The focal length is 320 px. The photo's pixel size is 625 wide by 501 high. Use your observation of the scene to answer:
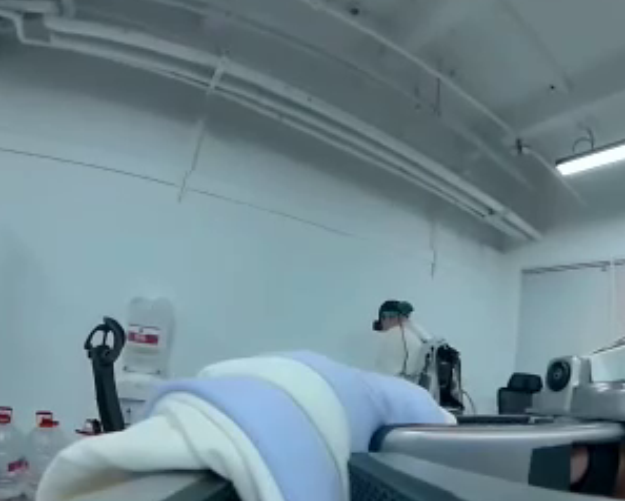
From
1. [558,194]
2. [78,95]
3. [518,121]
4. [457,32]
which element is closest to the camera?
[78,95]

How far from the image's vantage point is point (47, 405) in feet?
4.492

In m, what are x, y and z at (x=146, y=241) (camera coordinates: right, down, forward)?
(-1.047, -0.082, 1.875)

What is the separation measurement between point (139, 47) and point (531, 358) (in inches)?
169.47

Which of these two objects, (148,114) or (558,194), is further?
(558,194)

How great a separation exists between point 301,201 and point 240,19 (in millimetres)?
1338

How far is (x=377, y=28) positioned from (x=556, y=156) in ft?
7.542

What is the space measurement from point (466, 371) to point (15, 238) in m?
3.802

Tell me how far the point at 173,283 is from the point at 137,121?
116.0 centimetres

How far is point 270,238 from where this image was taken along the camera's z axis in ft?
7.517

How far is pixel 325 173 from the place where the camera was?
8.641ft

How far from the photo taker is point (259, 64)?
2.389m

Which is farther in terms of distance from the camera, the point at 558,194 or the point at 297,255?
the point at 558,194

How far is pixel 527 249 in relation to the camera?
3.414 meters

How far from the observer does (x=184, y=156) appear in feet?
6.898

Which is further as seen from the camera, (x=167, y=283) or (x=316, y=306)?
(x=316, y=306)

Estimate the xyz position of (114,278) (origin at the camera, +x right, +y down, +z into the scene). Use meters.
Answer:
(-1.206, 0.146, 1.737)

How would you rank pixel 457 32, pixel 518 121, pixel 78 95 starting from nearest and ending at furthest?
pixel 78 95
pixel 457 32
pixel 518 121

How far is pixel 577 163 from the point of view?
6.839 feet

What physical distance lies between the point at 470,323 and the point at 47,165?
382.4 cm

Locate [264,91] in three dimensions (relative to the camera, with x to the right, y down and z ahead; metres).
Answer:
(-0.298, -1.025, 1.962)

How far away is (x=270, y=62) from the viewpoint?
2.430 metres

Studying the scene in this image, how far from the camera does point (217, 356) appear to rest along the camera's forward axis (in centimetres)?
195.0
